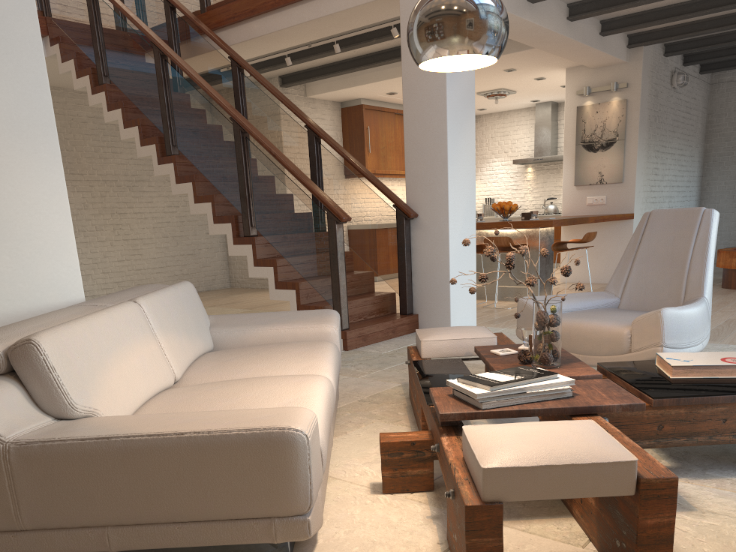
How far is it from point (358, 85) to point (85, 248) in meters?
4.44

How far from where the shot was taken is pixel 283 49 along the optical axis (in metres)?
7.81

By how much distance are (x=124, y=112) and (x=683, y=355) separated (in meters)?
5.85

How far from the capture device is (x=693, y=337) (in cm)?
335

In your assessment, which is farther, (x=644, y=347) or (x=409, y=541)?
(x=644, y=347)

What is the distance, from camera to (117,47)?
6.87m

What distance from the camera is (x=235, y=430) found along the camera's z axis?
1.66 m

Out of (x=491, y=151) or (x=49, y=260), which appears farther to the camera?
(x=491, y=151)

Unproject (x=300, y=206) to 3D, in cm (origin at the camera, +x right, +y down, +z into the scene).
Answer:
(-55, -55, 552)

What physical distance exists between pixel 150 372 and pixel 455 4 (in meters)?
1.66

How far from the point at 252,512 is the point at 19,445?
0.62 meters

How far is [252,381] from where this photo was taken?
2.56m

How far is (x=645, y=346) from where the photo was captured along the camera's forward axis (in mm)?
3283

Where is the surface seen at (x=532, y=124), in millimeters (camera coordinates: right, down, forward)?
(2989, -2701, 12590)

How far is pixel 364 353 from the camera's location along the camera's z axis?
203 inches

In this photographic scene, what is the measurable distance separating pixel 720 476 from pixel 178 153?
18.1 feet

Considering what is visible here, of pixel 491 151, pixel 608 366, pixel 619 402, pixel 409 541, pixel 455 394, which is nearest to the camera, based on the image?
pixel 409 541

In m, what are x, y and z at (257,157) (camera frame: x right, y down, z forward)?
(-0.92, -0.97, 5.78)

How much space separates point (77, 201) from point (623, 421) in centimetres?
861

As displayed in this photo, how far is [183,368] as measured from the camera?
2.92 m

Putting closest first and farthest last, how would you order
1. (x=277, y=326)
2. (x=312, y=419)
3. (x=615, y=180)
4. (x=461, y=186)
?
(x=312, y=419) < (x=277, y=326) < (x=461, y=186) < (x=615, y=180)

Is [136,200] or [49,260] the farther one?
[136,200]

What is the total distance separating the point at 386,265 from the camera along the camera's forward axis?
6.14 meters
